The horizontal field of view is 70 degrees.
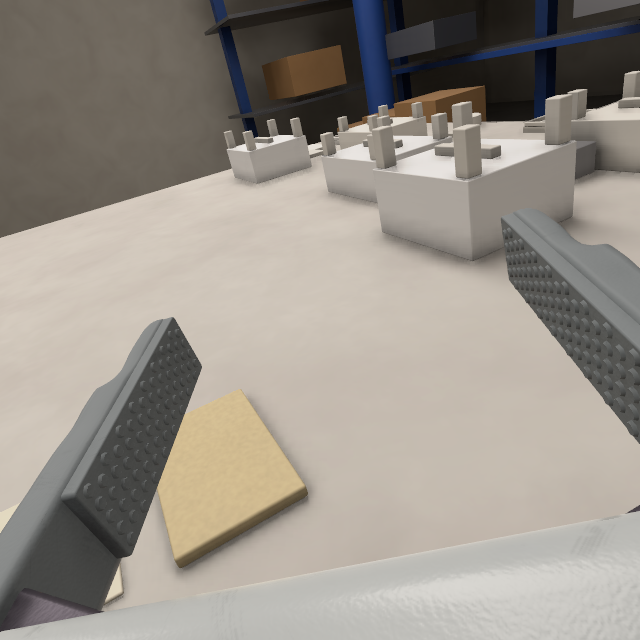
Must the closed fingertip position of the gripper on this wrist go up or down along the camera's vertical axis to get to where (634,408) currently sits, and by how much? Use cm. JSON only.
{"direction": "down", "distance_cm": 2.2}

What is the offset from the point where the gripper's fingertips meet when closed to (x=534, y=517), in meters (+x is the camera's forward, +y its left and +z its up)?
(0.113, -0.116, -0.119)

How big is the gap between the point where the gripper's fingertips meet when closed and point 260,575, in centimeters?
19.8

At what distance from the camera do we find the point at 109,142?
5.260 meters

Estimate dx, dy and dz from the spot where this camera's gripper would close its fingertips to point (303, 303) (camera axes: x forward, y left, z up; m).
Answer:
(0.419, 0.026, 0.014)

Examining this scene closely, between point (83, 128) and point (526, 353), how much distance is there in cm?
590.0

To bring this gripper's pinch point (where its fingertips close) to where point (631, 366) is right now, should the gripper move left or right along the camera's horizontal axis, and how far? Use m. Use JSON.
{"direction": "right", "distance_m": 0.048}

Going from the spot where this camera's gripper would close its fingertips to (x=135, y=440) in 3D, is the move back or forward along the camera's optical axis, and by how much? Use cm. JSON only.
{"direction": "back", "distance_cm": 3.3}

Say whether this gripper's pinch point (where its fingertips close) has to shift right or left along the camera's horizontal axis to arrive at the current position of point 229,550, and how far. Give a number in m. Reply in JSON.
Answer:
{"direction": "left", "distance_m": 0.061}

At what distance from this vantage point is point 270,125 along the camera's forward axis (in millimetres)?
1462

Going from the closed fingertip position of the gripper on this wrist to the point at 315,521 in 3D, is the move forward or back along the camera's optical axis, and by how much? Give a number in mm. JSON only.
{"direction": "forward", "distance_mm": 141}

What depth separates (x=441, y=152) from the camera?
0.657m

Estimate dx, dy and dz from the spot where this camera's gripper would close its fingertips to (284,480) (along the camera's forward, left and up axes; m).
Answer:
(0.163, 0.029, -0.115)

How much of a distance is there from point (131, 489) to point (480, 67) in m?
8.519

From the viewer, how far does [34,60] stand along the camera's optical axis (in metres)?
4.713

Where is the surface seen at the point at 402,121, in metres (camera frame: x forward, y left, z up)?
(1.296, -0.234, 0.562)

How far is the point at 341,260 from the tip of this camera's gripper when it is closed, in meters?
0.523

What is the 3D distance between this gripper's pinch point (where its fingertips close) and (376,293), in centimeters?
40.6

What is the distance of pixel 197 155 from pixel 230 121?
0.603 metres

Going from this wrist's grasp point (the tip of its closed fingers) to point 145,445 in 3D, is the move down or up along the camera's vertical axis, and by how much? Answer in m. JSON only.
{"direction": "down", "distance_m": 0.038}
